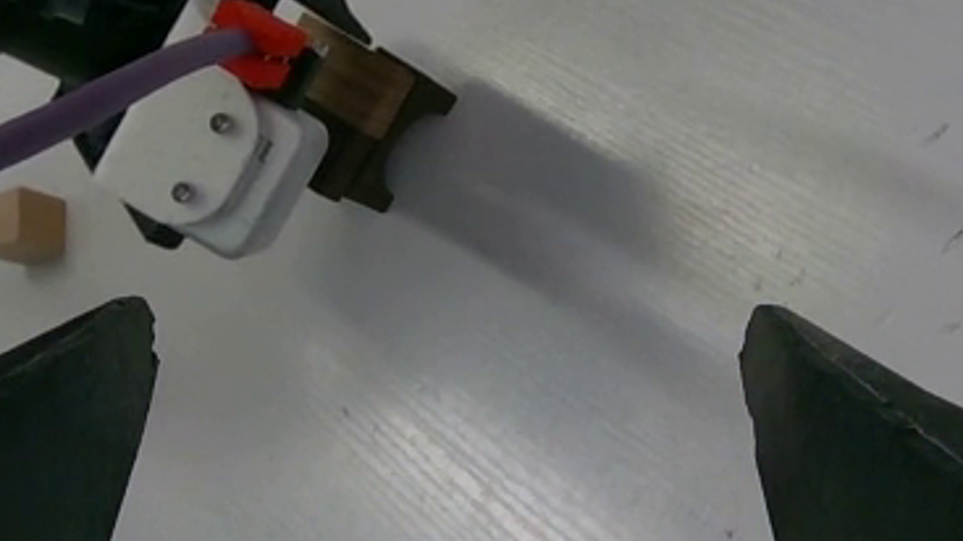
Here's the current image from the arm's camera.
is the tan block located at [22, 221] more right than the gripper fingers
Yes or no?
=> no
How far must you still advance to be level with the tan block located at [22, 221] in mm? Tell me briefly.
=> Roughly 234 mm ahead of the tips.
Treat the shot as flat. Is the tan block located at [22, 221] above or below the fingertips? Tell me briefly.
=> The tan block located at [22, 221] appears above the fingertips in the shot.
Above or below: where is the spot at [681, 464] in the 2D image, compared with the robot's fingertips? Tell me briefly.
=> In the 2D image, the spot at [681, 464] is below the robot's fingertips.
